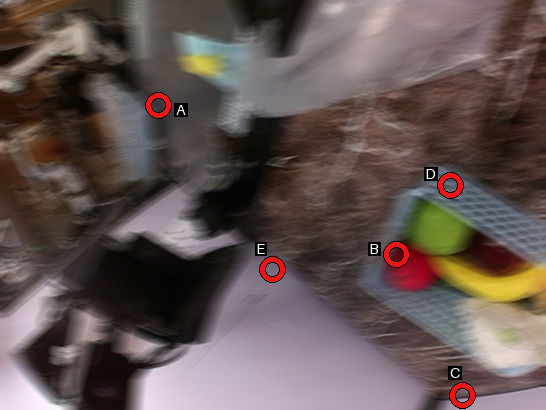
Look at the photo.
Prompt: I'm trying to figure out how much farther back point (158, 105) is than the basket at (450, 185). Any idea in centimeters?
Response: Around 44.2 cm deeper.

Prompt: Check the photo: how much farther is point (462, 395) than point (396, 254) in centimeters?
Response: Around 15.4 cm, I think.

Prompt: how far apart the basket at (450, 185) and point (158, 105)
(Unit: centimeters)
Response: Somewhere around 70.5 cm.

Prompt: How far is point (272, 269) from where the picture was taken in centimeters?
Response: Approximately 80.9 cm.

